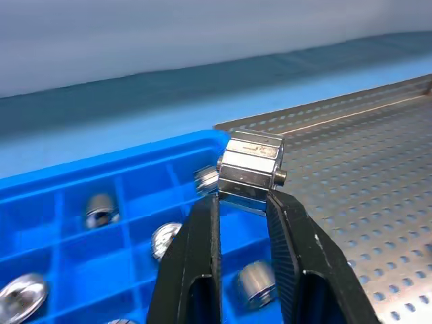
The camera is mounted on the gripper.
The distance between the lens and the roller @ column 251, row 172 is 10.5 centimetres.
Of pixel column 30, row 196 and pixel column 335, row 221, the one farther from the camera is pixel column 335, row 221.
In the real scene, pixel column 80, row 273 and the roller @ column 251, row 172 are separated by 19.0 centimetres, point to point.
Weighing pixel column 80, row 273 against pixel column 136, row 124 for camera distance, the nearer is pixel column 80, row 273.
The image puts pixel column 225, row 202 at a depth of 11.6 centimetres.
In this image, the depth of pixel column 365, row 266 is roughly 23.7 centimetres.
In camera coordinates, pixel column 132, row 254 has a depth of 21.5 centimetres.
